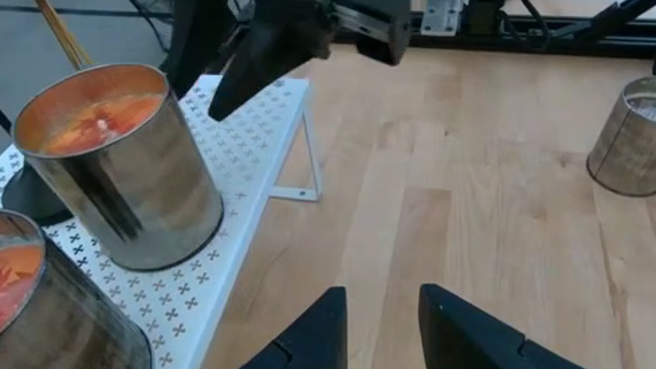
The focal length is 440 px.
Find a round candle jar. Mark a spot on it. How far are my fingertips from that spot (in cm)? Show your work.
Where the fingertips would meet: at (379, 300), depth ≈ 11.0 cm
Round candle jar: at (91, 130), depth ≈ 21.6 cm
Ahead = object depth - fingertip depth = 21.6 - 11.0 = 10.6 cm
Right of the fingertips ≈ -13.4 cm
Down from the fingertips ≈ -6.6 cm
Total distance = √(ahead² + right² + down²) = √(10.6² + (-13.4)² + (-6.6)²) = 18.3 cm
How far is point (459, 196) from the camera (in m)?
0.452
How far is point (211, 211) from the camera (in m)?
0.259
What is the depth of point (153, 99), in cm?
22.1
